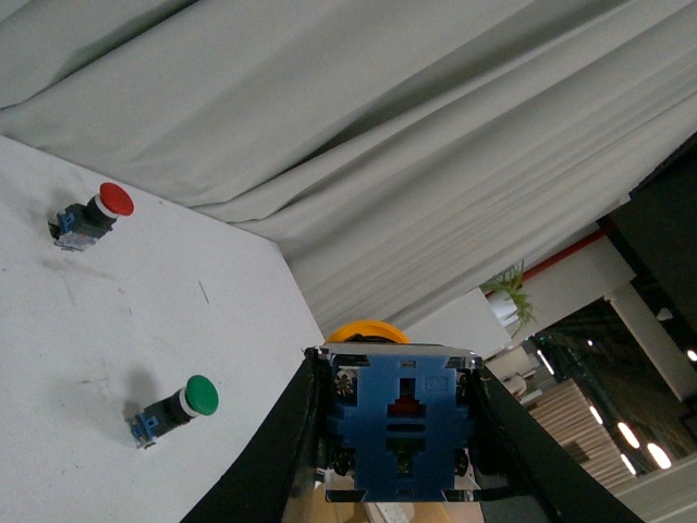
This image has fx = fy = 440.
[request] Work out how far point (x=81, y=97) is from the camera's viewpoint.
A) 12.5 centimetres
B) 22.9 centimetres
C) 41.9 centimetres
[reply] C) 41.9 centimetres
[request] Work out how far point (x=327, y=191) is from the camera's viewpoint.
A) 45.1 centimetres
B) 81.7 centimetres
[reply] B) 81.7 centimetres
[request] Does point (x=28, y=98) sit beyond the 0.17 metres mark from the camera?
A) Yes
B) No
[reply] A) Yes
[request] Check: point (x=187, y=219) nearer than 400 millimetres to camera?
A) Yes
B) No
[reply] B) No
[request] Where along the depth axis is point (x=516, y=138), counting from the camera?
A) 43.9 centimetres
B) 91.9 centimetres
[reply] B) 91.9 centimetres
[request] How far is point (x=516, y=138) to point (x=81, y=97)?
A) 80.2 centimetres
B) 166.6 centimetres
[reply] A) 80.2 centimetres
